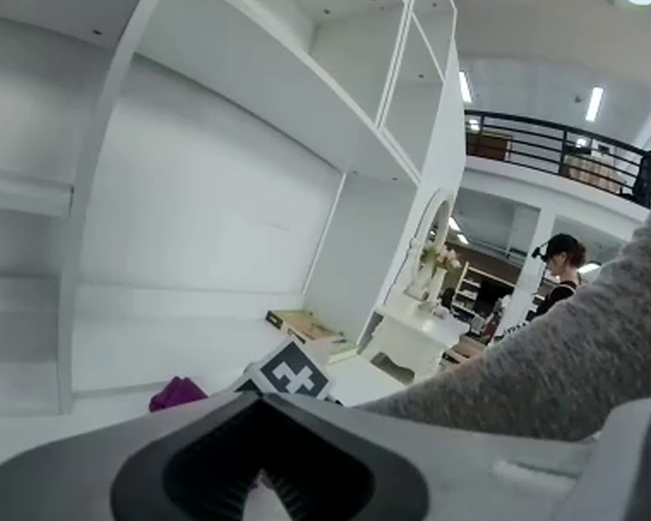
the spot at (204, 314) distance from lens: 56.7 cm
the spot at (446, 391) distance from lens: 19.1 cm
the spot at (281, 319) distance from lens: 71.6 cm
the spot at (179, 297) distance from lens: 50.0 cm
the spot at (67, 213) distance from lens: 14.9 cm
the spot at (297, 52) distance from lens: 27.8 cm
